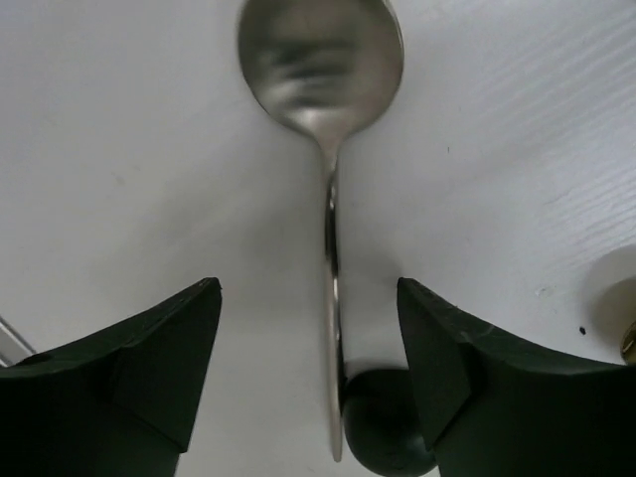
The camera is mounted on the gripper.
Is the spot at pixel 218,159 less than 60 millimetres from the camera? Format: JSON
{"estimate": false}
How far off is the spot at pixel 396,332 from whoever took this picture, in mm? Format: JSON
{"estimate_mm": 163}
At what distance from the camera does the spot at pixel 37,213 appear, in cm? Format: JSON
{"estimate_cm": 17.6}
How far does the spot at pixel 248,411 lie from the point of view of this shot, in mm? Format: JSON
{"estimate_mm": 203}
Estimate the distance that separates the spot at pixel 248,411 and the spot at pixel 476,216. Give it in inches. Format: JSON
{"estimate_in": 5.9}
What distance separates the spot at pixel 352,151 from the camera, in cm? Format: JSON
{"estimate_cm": 13.5}
